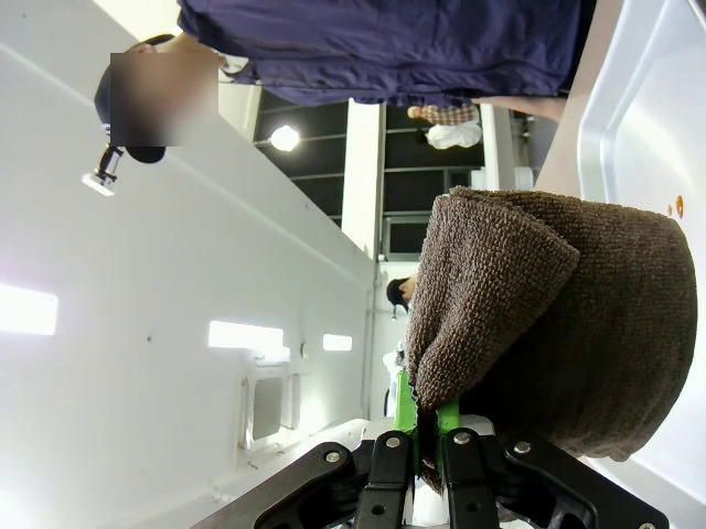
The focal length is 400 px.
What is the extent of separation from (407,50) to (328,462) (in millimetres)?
563

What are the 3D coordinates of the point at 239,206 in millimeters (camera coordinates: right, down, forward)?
(-775, -507, 2817)

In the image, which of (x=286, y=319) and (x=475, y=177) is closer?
(x=286, y=319)

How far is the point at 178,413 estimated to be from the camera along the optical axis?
217.7 cm

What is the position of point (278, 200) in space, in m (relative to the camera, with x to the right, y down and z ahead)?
(-0.577, -0.645, 3.317)

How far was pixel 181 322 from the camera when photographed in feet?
7.434

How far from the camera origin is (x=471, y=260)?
0.368ft

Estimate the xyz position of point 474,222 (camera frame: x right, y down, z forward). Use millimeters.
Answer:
(37, -16, 112)

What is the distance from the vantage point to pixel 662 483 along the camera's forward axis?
0.185 meters

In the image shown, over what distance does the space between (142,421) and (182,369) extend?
0.426m

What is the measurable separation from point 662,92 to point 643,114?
0.142ft

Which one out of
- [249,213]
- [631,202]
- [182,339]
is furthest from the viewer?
[249,213]

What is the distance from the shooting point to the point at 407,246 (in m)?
6.013

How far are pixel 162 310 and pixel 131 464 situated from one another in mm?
892

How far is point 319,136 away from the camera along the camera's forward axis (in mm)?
5506

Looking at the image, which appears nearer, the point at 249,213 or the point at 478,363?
the point at 478,363

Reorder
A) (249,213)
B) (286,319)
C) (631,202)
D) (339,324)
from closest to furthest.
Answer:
(631,202), (249,213), (286,319), (339,324)

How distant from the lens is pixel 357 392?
512.4cm

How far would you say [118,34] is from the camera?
165.6cm

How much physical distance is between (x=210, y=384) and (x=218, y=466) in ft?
2.017

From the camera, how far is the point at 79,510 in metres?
1.403

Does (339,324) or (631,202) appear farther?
(339,324)

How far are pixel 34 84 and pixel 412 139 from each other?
5434 millimetres
